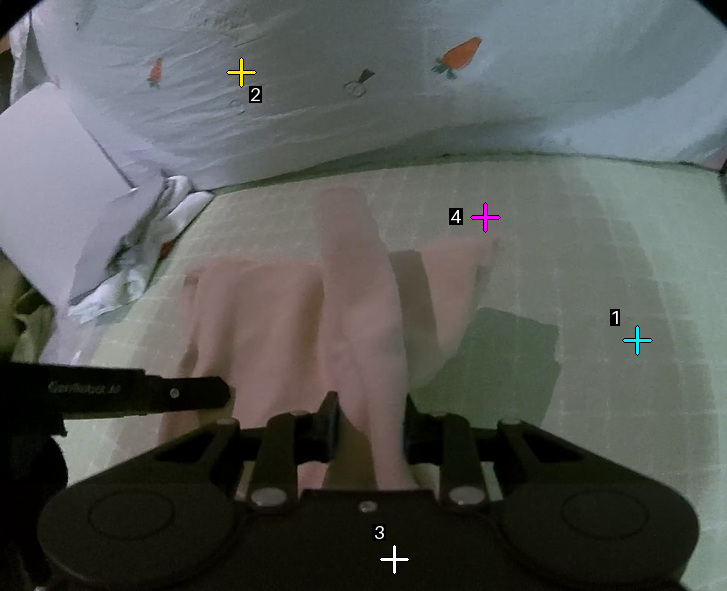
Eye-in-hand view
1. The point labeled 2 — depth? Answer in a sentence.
The estimated depth of the point labeled 2 from the camera is 35.7cm.
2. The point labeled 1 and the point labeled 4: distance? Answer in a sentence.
A straight line from the point labeled 1 to the point labeled 4 would be 19.2cm long.
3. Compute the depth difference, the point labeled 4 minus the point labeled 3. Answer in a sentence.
The range offset of the point labeled 4 beyond the point labeled 3 is 28.2cm.
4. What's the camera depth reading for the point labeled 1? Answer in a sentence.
Seen from the camera, the point labeled 1 lies at a depth of 19.5cm.
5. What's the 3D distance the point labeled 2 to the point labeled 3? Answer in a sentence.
In the real scene, the point labeled 2 and the point labeled 3 are separated by 52.3cm, point to point.
